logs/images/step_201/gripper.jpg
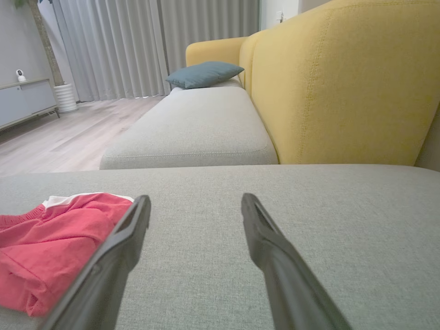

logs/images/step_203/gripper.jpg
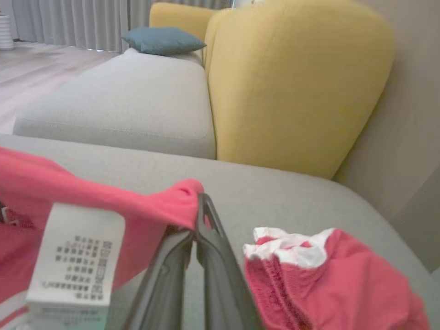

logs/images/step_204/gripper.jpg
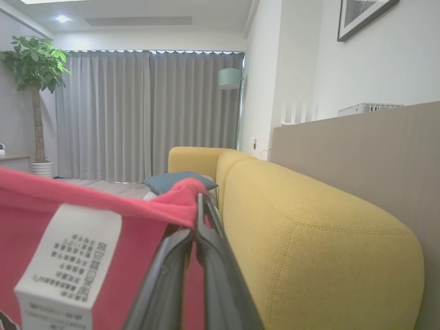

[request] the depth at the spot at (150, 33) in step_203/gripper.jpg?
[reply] 157.7 cm
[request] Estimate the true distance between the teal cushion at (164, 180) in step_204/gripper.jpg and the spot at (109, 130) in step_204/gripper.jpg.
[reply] 244.8 cm
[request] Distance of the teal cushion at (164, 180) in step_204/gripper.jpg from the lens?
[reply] 173.8 cm
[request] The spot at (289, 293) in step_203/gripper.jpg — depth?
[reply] 19.6 cm
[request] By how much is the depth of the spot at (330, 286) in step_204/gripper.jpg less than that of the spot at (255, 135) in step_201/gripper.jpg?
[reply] 33.7 cm
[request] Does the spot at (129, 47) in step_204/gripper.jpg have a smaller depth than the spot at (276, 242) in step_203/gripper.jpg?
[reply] no
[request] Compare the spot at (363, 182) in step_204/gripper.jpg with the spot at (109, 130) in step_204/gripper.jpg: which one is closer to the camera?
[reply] the spot at (363, 182) in step_204/gripper.jpg
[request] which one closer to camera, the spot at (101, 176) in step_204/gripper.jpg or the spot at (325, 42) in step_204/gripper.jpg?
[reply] the spot at (325, 42) in step_204/gripper.jpg
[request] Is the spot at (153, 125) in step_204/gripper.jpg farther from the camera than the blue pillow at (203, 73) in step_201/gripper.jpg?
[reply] yes
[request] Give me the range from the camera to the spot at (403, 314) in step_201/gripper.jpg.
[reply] 20.3 cm
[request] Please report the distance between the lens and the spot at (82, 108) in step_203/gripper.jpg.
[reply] 59.6 cm
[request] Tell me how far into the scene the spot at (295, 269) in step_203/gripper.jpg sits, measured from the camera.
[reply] 21.6 cm
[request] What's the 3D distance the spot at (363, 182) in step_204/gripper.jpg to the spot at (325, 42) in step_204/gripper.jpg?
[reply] 127.0 cm
